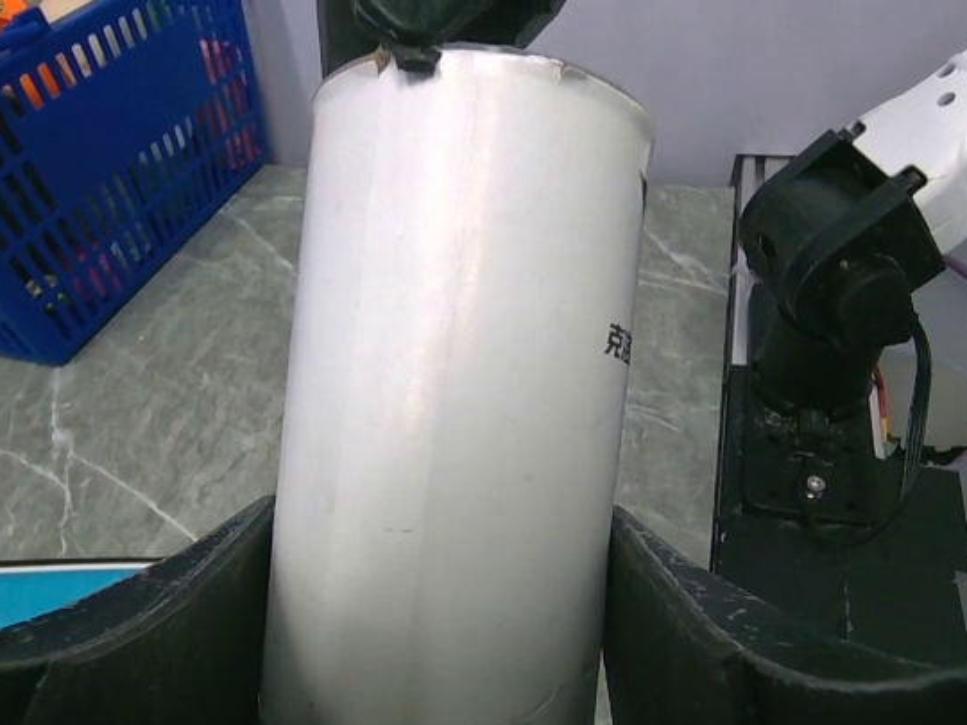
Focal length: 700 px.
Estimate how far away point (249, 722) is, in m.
0.115
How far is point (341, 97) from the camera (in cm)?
11.0
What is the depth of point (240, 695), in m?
0.111
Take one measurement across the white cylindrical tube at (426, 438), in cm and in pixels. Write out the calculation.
True span ~ 5.5 cm
Edge pixels: (283, 426), (619, 456)
Apparent span = sqrt((619 - 283)**2 + (456 - 426)**2) = 337 px
